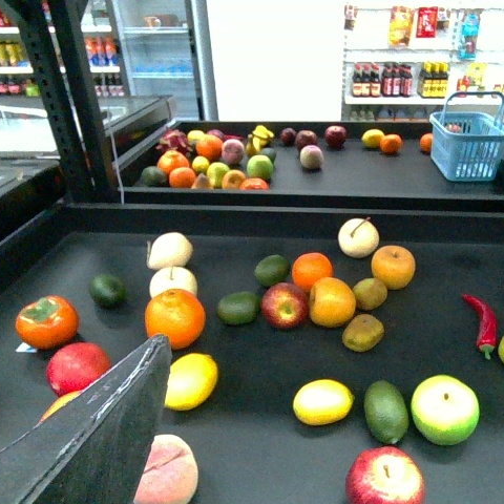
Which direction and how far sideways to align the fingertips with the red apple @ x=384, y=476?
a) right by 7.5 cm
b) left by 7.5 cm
a)
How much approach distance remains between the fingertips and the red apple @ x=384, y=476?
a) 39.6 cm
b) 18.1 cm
b)
